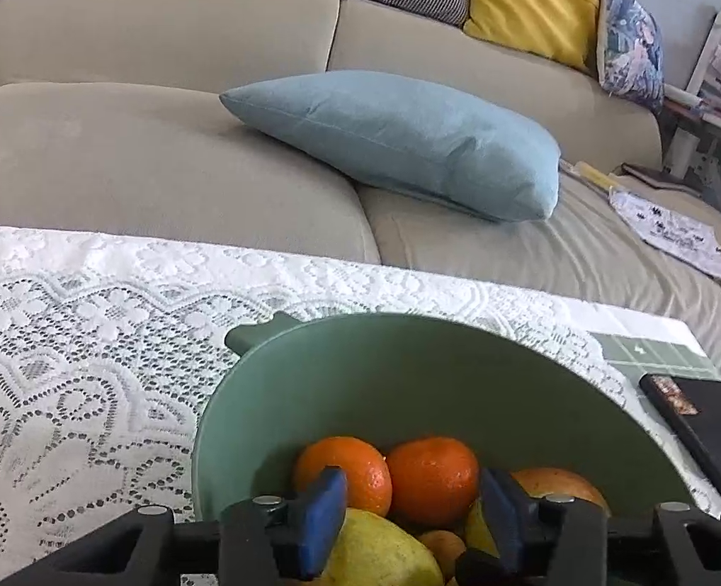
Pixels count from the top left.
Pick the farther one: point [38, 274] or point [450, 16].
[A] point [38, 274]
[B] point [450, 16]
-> [B]
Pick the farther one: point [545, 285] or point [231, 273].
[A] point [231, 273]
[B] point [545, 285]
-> [B]
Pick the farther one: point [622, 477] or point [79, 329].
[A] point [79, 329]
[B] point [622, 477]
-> [A]
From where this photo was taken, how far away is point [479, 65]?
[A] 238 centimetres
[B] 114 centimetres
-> [B]
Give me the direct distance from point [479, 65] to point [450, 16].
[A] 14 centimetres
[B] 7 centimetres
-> [A]
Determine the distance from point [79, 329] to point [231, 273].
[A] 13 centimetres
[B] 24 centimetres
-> [A]
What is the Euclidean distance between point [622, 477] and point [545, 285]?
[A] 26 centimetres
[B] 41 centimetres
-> [B]
